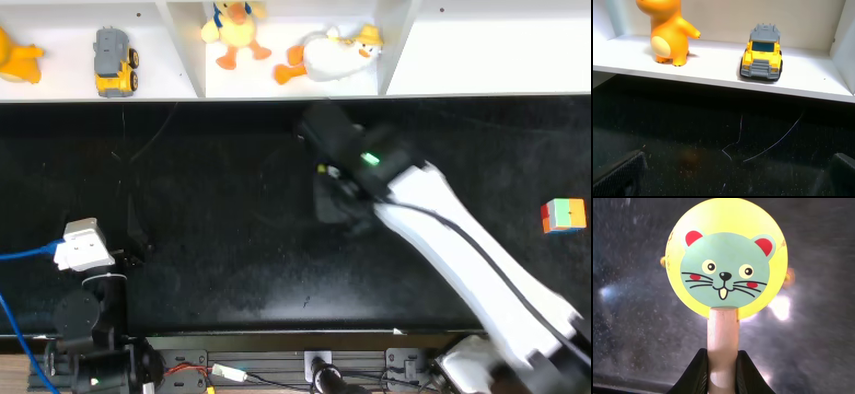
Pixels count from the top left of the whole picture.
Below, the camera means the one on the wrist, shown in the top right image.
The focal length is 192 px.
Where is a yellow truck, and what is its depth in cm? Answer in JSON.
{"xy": [762, 52], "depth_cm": 26.8}
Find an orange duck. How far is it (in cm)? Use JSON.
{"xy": [668, 29], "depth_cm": 30.7}
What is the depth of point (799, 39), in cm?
42.0
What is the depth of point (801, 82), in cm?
29.4
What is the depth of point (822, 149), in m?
0.305
